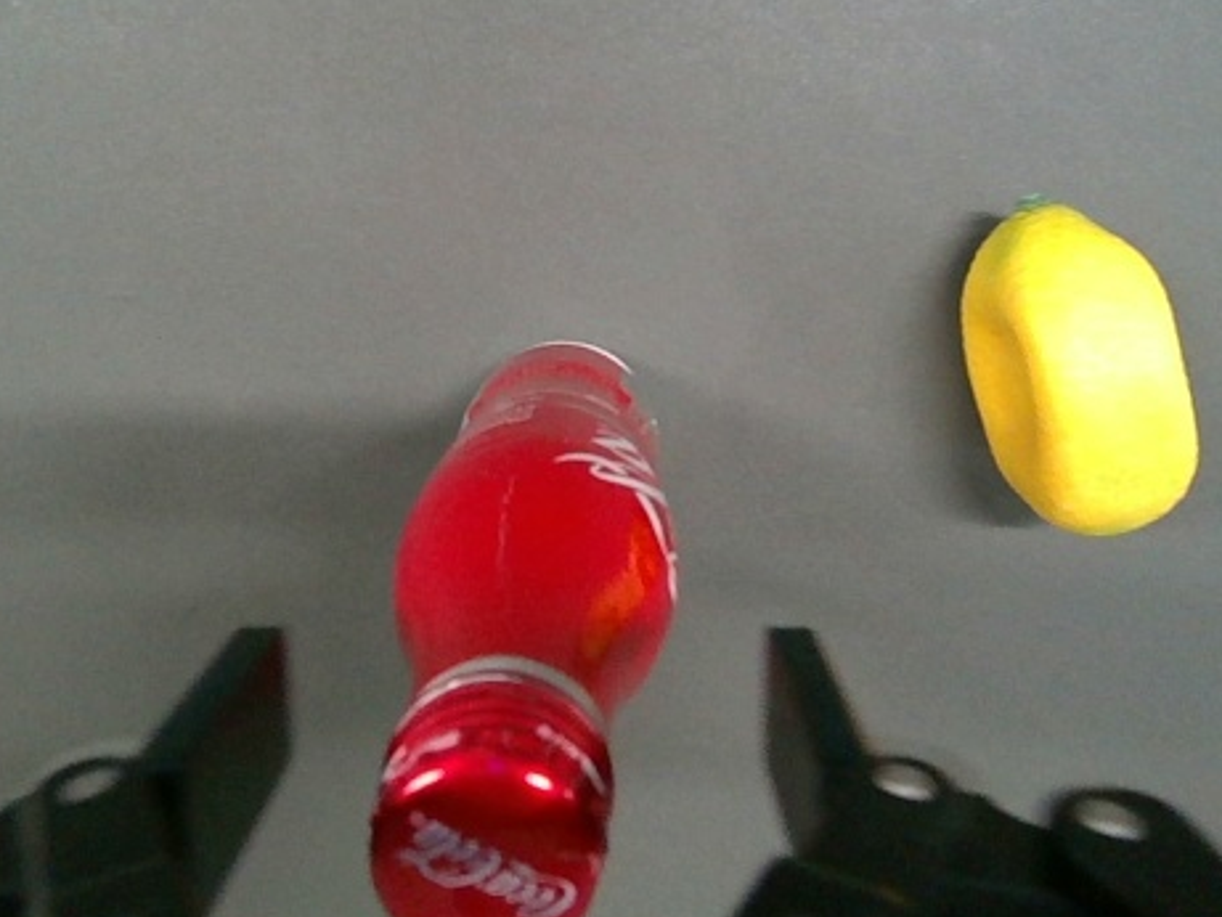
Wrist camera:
- width of the yellow lemon at 1082,375 in scene: 0.052 meters.
- the red coke bottle at 528,605 z-depth: 0.144 meters.
- the yellow lemon at 1082,375 tip-to-tip length: 0.087 meters.
- line length the yellow lemon at 1082,375 to the red coke bottle at 528,605: 0.164 meters.
- the yellow lemon at 1082,375 camera depth: 0.243 meters.
